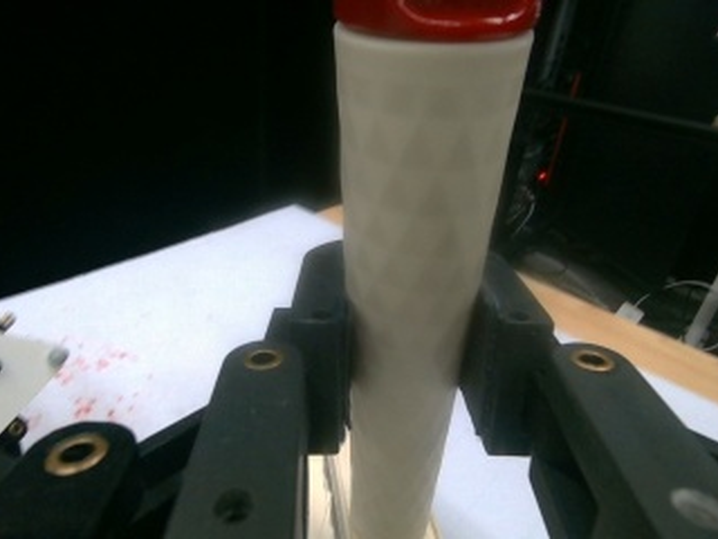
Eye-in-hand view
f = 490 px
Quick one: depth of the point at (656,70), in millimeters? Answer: 1520 millimeters, roughly.
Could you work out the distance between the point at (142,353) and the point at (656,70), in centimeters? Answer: It's about 174.2 centimeters.
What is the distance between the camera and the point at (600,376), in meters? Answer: Close to 0.067 meters.
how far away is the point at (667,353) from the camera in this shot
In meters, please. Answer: About 0.420 meters from the camera.
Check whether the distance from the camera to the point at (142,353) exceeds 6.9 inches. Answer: Yes.
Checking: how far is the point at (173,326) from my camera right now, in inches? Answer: Estimated at 14.8 inches.
